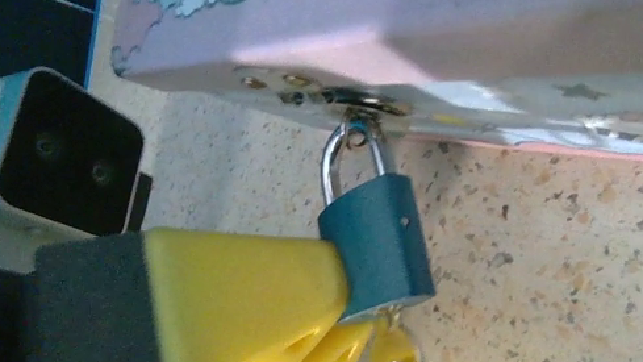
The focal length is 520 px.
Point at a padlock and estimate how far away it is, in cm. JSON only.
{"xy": [379, 248], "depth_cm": 10.1}
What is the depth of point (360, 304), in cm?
10.2
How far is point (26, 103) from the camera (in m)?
0.139
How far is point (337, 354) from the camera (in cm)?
11.2
